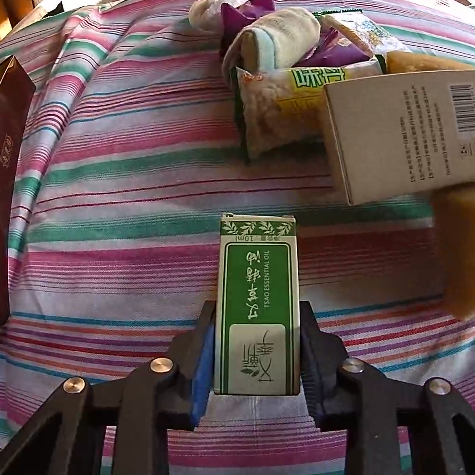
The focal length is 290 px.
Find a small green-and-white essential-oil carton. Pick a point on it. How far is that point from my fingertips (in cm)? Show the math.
Where the fingertips would meet: pixel (258, 312), depth: about 12.9 cm
Small green-and-white essential-oil carton: pixel (257, 304), depth: about 10.2 cm
Ahead = object depth - fingertip depth = 10.2 - 12.9 = -2.7 cm
Right of the fingertips: about 0.0 cm
Down from the fingertips: about -1.1 cm
Straight-line distance = sqrt(ahead^2 + right^2 + down^2) = sqrt((-2.7)^2 + 0.0^2 + (-1.1)^2) = 2.9 cm
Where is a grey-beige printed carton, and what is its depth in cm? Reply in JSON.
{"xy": [420, 132], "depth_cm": 10.1}
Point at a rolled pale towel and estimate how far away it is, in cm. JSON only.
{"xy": [276, 37], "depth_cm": 15.2}
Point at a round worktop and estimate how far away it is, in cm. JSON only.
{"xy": [147, 194], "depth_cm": 16.1}
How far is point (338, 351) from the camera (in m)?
0.085
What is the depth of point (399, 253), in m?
0.141
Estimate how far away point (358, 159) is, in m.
0.107
